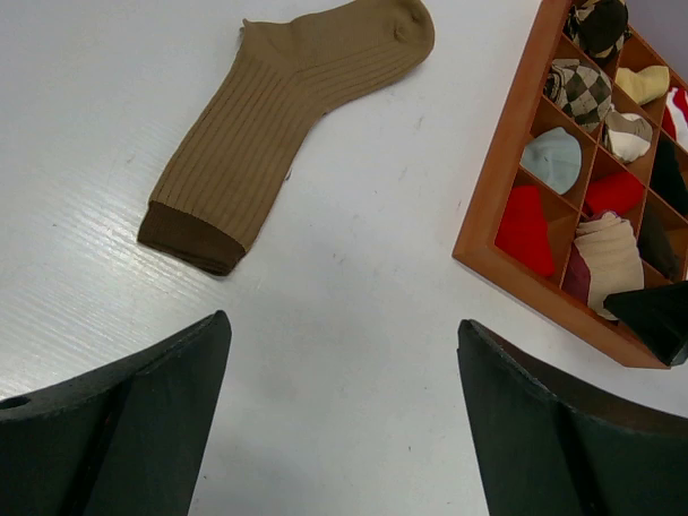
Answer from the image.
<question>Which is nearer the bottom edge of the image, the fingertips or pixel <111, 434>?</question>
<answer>pixel <111, 434></answer>
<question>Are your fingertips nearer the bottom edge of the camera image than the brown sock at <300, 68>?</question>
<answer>yes</answer>
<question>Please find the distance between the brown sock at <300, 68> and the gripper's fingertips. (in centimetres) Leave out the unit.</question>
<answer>28.6</answer>
